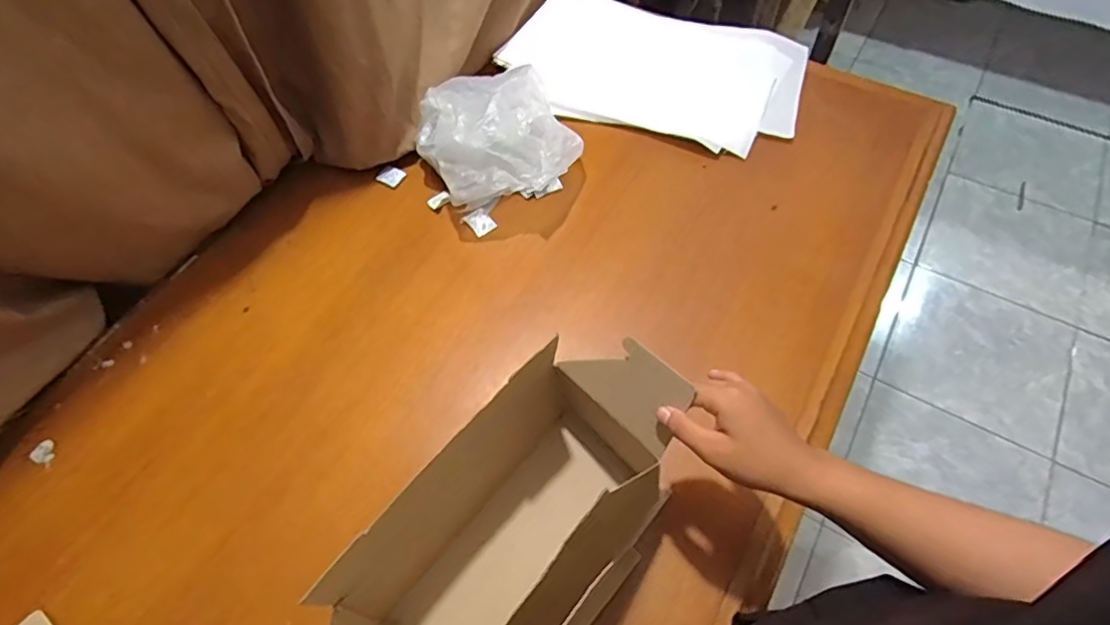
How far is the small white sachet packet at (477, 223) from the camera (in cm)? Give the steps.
Opposite edges: (472, 211), (487, 234)
Real span: about 3.7 cm
Apparent span = sqrt((487 - 472)^2 + (234 - 211)^2) = 27 px
Focal length: about 570 px
Distance = focal length * real span / apparent span = 570 * 3.7 / 27 = 78.1 cm
